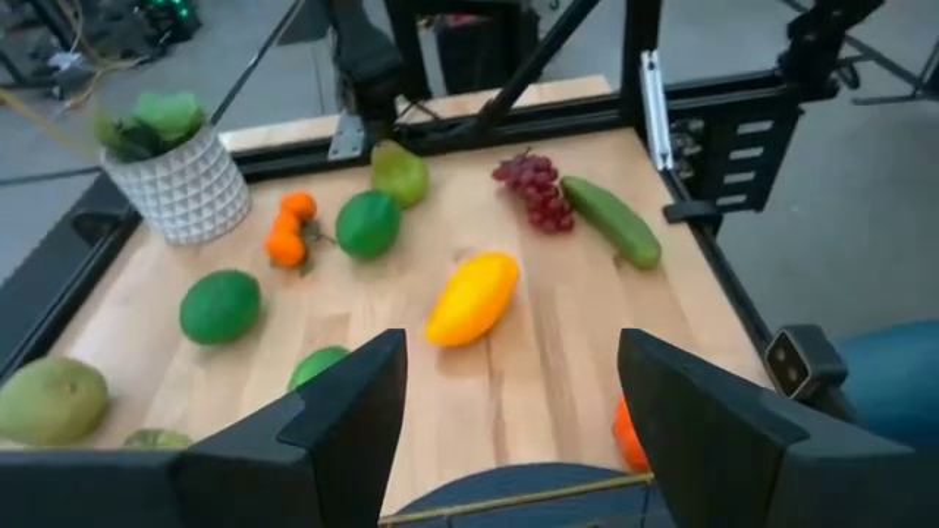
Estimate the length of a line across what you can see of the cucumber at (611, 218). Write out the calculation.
True size ≈ 4.0 cm
Opposite edges: (599, 231), (626, 204)
Apparent size = √((626 − 599)² + (231 − 204)²) = 38 px
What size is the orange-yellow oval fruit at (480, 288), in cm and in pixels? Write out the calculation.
True size ≈ 10.5 cm
Opposite edges: (448, 345), (501, 252)
Apparent size = √((501 − 448)² + (345 − 252)²) = 107 px
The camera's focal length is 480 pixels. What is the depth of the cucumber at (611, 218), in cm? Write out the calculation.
Distance = focal length × true size ÷ apparent size = 480 × 4.0 ÷ 38 = 50.5 cm
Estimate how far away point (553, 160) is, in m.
0.644
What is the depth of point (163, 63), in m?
3.819
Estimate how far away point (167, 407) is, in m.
0.450
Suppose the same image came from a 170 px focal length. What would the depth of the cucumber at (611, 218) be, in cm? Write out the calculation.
Distance = focal length × true size ÷ apparent size = 170 × 4.0 ÷ 38 = 17.9 cm
